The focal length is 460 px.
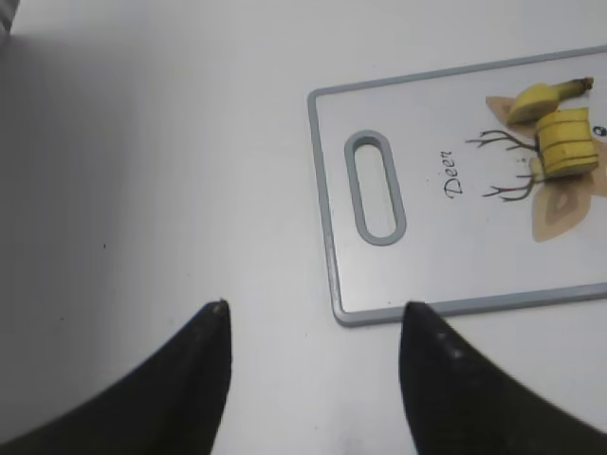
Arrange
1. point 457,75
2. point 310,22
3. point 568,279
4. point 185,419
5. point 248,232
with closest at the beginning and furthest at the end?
1. point 185,419
2. point 568,279
3. point 248,232
4. point 457,75
5. point 310,22

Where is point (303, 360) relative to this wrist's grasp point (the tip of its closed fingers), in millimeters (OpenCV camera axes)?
(-4, 72, 212)

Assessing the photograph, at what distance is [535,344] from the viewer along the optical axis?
1.063 feet

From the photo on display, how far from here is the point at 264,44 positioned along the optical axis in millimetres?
486

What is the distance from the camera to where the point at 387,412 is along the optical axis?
0.311 m

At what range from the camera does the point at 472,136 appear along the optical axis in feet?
1.313

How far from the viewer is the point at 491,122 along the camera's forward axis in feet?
1.326

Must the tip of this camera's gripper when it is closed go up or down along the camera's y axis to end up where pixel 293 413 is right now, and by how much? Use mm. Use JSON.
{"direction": "down", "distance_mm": 103}

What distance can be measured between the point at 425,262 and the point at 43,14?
509 mm

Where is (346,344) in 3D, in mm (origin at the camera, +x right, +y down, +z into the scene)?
(29, 94, 335)

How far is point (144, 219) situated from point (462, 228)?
26.2 centimetres

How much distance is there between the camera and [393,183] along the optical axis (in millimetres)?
387

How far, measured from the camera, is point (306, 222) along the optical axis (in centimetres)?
38.5

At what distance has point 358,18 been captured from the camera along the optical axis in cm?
49.0

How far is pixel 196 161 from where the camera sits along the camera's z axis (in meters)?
0.424

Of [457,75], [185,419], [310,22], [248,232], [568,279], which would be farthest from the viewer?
[310,22]

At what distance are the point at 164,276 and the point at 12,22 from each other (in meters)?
0.387

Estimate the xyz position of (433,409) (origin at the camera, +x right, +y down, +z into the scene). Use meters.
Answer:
(0.025, 0.039, 0.093)

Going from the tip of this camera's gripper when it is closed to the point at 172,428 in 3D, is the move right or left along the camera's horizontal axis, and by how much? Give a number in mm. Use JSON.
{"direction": "left", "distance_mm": 24}

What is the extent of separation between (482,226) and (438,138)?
0.088 metres

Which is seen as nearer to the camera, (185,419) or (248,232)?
(185,419)

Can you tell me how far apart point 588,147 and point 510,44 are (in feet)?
0.503

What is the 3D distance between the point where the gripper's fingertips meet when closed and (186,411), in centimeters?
4.3

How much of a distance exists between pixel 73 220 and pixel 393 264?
27.4 cm

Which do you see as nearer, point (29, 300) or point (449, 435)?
point (449, 435)

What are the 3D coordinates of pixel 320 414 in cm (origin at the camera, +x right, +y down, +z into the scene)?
(0.9, 13.5, 31.4)
